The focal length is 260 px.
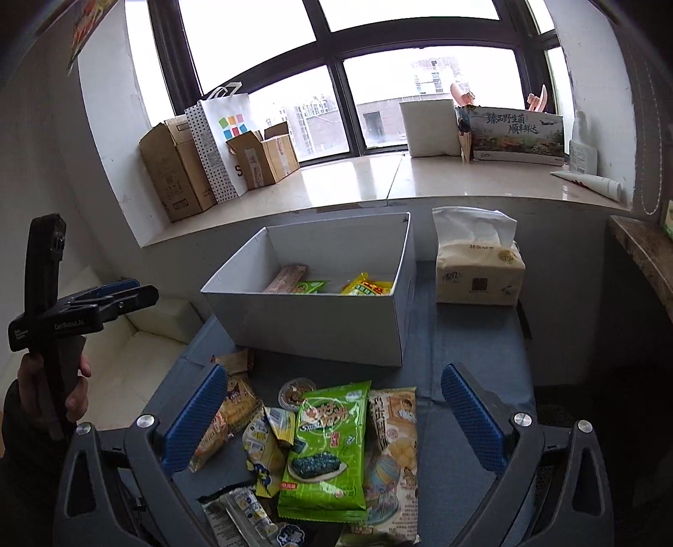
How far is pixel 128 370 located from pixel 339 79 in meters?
1.450

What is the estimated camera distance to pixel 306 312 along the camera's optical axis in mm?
301

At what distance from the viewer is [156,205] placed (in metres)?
0.841

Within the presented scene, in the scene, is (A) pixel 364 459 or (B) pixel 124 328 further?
(B) pixel 124 328

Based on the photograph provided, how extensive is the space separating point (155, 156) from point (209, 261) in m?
0.521

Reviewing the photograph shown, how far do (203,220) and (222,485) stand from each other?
2.376 ft

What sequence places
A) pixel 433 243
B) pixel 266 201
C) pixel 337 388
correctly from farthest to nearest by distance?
pixel 266 201
pixel 433 243
pixel 337 388

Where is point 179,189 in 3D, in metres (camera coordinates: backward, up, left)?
(-0.789, 0.379, 0.565)

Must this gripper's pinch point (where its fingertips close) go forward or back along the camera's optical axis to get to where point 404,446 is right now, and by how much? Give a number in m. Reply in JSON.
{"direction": "forward", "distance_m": 0.067}

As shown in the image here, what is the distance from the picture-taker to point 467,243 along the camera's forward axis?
0.340m

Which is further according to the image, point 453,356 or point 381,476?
point 453,356

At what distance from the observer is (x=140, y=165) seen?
729 mm

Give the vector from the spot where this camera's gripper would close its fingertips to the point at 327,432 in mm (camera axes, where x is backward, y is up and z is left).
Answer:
(-85, -94, 6)

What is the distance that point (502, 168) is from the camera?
18.84 inches

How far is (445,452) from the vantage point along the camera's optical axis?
0.211 m

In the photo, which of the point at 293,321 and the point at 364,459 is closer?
the point at 364,459

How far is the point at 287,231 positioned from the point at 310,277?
0.104 meters

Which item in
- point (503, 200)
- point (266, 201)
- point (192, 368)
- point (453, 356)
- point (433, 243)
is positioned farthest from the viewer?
point (266, 201)

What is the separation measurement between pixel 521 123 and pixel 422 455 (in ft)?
2.519

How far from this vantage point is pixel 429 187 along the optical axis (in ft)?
1.449

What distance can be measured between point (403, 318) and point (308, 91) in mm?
970

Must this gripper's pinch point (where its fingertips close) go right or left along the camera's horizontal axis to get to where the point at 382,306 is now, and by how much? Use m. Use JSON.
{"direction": "right", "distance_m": 0.050}

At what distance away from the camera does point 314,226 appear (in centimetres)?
46.0

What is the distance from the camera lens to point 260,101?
2.808ft

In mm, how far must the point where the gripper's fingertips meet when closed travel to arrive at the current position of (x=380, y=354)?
194

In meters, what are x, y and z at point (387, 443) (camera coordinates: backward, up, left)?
(-0.196, -0.134, -0.049)

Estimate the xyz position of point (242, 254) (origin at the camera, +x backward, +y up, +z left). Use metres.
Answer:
(-0.447, 0.067, 0.161)
